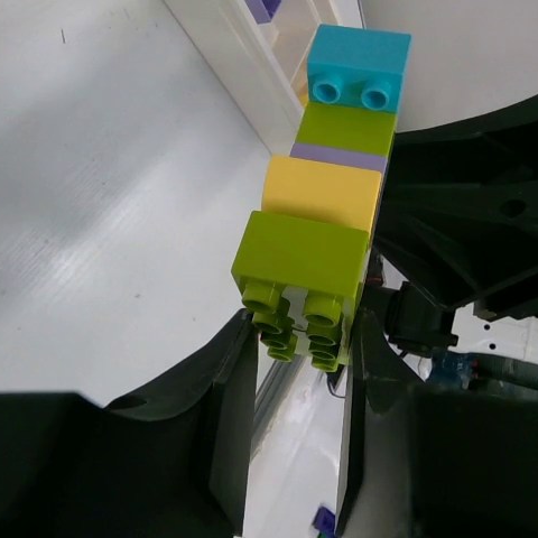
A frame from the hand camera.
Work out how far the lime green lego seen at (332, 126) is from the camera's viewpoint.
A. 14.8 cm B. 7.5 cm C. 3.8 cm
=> A
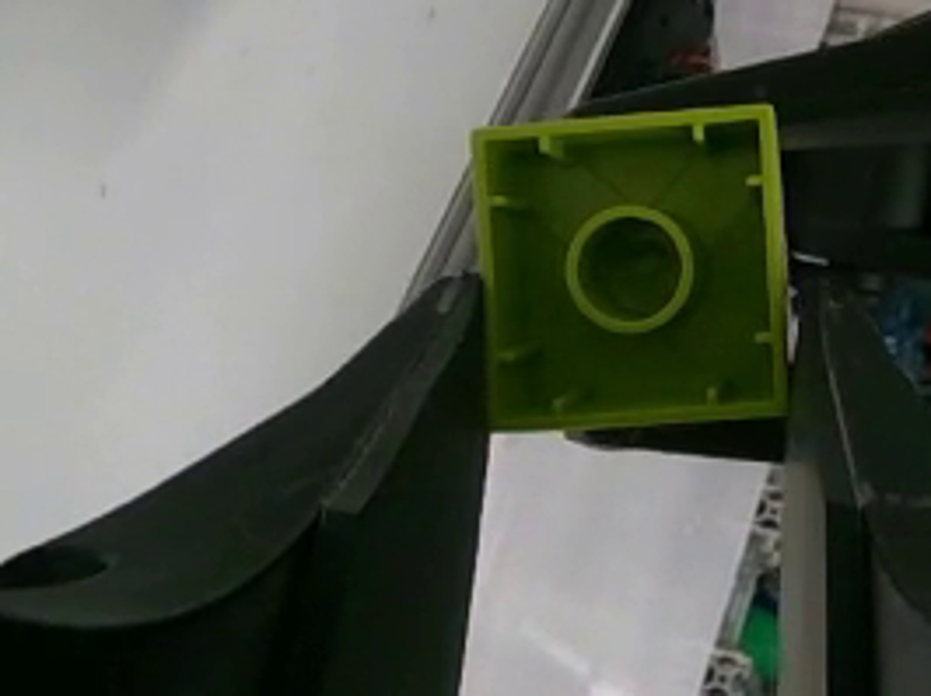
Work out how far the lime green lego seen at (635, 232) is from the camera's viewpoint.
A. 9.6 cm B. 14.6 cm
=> B
